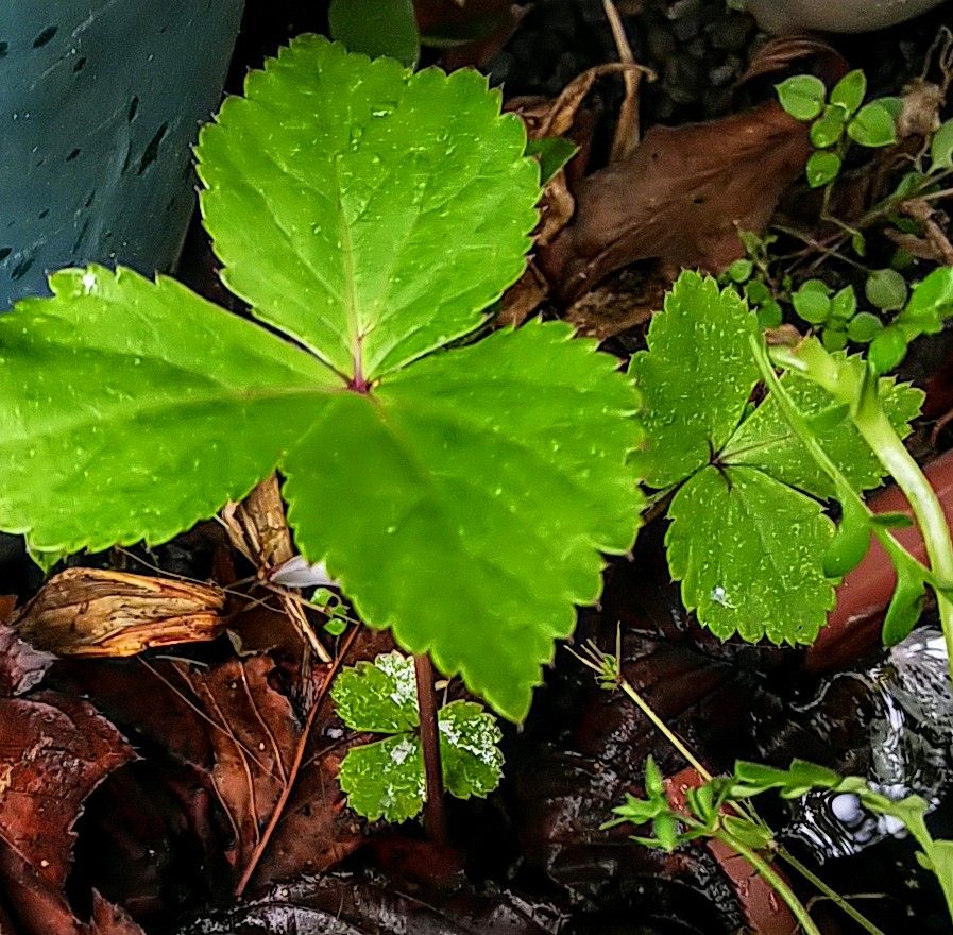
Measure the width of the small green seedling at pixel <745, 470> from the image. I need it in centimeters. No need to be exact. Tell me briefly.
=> I'd say 4 centimetres.
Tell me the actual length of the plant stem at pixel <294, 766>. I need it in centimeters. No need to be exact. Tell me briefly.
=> Around 4 centimetres long.
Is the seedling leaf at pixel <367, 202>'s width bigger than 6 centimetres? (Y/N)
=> N
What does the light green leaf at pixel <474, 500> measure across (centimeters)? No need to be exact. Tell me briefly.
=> I'd put it at 4 centimetres.
